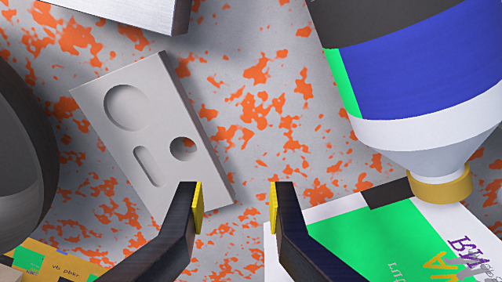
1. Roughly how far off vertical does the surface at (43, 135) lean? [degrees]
11
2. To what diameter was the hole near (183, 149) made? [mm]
18
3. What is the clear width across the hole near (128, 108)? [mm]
30
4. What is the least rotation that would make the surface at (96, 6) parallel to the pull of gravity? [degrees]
90
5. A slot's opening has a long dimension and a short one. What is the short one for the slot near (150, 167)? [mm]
11
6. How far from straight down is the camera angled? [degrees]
25
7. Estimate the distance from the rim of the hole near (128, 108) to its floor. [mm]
4
